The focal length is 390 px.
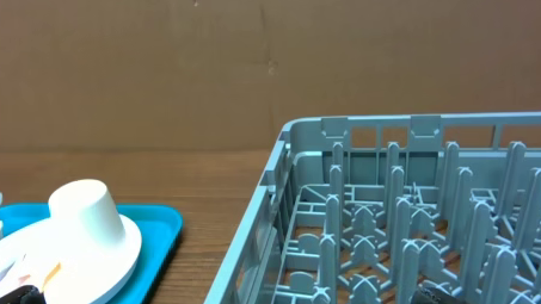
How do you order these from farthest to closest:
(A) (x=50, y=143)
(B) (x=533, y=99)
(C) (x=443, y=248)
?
(A) (x=50, y=143) → (B) (x=533, y=99) → (C) (x=443, y=248)

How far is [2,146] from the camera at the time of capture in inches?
29.53

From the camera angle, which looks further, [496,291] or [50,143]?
[50,143]

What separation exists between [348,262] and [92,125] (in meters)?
0.539

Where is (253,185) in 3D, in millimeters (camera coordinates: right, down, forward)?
(-24, 46, 536)

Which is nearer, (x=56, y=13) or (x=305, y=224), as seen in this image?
(x=305, y=224)

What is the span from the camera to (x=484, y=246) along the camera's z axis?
1.007 feet

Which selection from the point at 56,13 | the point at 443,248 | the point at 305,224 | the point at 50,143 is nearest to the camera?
the point at 443,248

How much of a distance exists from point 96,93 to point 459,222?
0.586 meters

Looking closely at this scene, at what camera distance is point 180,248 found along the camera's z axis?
414mm

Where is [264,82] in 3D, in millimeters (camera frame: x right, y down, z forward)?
(-11, -107, 606)

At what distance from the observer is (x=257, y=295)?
266mm

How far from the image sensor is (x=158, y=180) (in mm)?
573

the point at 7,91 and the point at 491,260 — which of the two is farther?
the point at 7,91

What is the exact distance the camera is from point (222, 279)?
0.723 feet

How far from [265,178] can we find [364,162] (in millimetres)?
168

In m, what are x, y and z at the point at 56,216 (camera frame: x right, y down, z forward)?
(-0.206, 0.062, 0.350)

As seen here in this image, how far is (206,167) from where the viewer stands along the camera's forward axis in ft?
1.981

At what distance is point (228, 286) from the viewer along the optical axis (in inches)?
8.63

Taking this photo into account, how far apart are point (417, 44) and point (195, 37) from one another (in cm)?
31.7

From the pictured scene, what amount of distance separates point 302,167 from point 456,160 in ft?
0.532

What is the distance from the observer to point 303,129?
0.457 metres

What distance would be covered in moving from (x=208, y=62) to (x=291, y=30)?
0.450 feet
